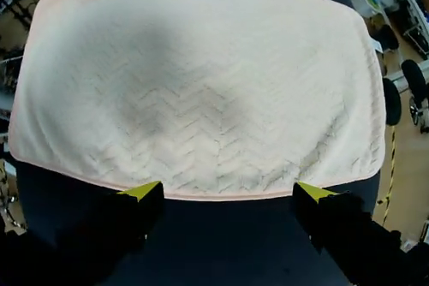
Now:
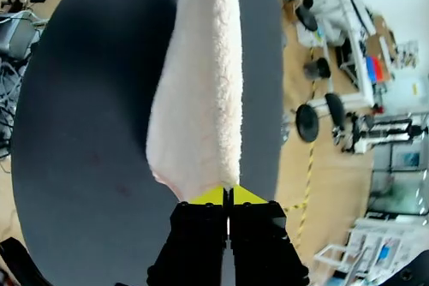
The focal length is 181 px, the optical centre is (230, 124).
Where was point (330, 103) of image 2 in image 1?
[407, 74]
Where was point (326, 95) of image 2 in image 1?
[403, 65]
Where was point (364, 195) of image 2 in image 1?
out of view
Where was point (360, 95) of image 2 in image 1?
out of view
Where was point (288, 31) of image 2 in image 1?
hidden
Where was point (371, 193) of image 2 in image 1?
out of view
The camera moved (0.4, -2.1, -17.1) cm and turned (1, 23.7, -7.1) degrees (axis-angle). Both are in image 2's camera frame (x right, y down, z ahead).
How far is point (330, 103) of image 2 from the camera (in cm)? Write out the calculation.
Match in image 1: (407, 74)
Lens distortion: too large to triangulate
Estimated depth ≈ 118.5 cm
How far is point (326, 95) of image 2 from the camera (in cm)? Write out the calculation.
Match in image 1: (403, 65)
Lens distortion: too large to triangulate
Estimated depth ≈ 117.8 cm
